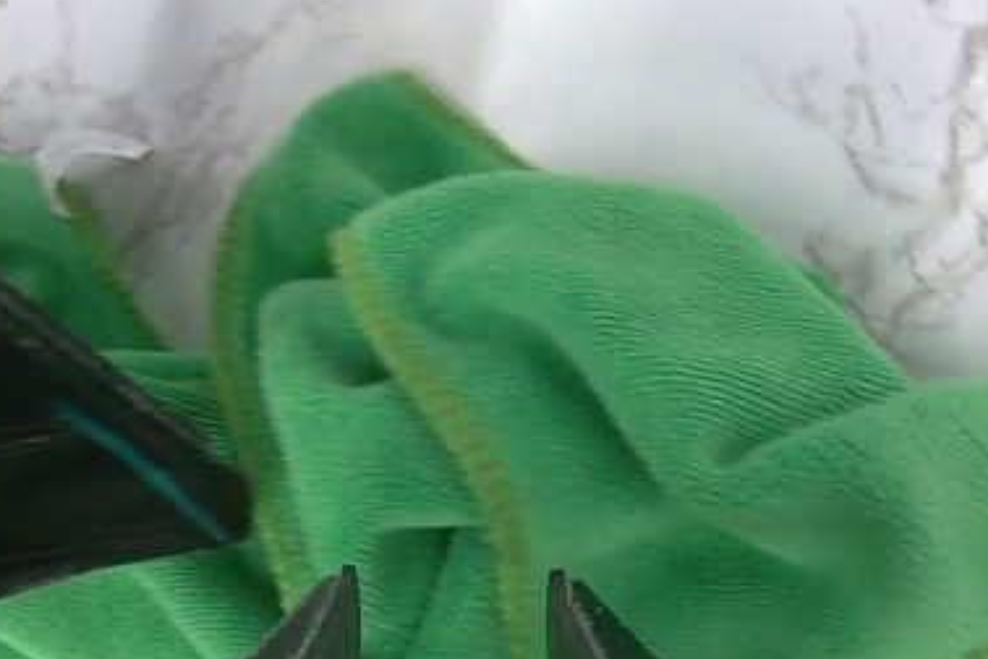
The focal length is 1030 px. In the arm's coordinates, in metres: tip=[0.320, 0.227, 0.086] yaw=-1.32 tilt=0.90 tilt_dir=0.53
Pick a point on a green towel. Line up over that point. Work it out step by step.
Green towel: at (487, 375)
Where the gripper would land: (495, 585)
Error right in the picture ≈ -0.001 m
Error up in the picture ≈ 0.035 m
Picture right, in the arm's axes = (cos(yaw), sin(yaw)) = (cos(-1.32), sin(-1.32)) = (0.248, -0.969)
Picture up, in the arm's axes = (-sin(yaw), cos(yaw)) = (0.969, 0.248)
Move = error right × picture right + error up × picture up = -0.001 × (0.248, -0.969) + 0.035 × (0.969, 0.248) = (0.034, 0.010) m
New position = tip + move = (0.320, 0.227) + (0.034, 0.010) = (0.354, 0.237) m
Length of the move = √(0.034² + 0.010²) = 0.035 m
Lined up already (within 0.02 m)? 0.035 ≥ 0.02, so no
